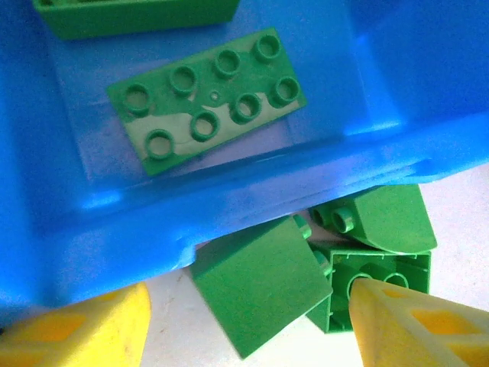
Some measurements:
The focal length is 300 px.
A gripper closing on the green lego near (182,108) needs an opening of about 0.03 m.
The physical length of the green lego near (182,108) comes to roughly 0.06 m.
